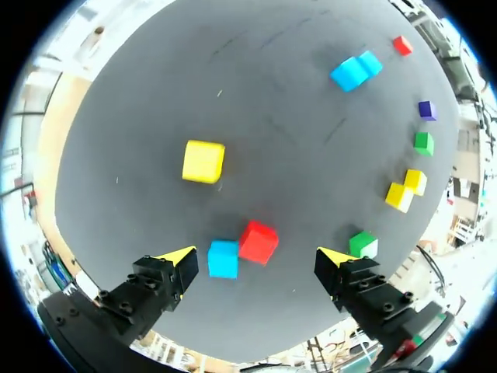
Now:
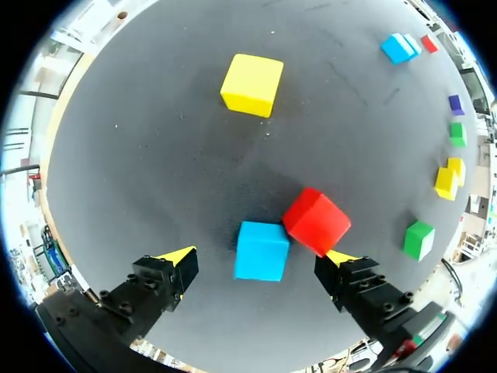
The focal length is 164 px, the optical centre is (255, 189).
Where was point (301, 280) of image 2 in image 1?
[259, 278]
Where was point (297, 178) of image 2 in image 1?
[244, 215]
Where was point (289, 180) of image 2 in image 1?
[238, 217]
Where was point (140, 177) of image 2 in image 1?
[142, 218]
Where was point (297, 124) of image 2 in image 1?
[240, 178]
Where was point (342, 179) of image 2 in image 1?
[278, 212]
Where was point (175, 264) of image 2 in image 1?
on the gripper
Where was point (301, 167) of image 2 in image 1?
[245, 208]
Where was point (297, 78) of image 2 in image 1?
[239, 138]
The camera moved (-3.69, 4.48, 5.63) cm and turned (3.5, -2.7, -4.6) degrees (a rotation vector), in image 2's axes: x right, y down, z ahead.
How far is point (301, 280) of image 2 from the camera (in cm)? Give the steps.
Match in image 1: (259, 278)
Lens distortion: too large to triangulate
Depth ≈ 12.6 cm
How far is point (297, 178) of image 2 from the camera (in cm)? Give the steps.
Match in image 1: (244, 215)
Lens distortion: small
Without the rotation = (244, 215) rotated by (-3.5, 2.7, 4.6) degrees = (249, 225)
Disparity in x = 249 - 297 = -48 px
Pixels from centre = 249 - 255 = -6 px
Depth = (focal length · move right - pixels from centre · move ahead) / disparity = (164 · (-3.69) - (-6) · 5.63) / (-48) = (-605.16 - (-33.78)) / (-48) = -571.38 / (-48) = 11.9 cm
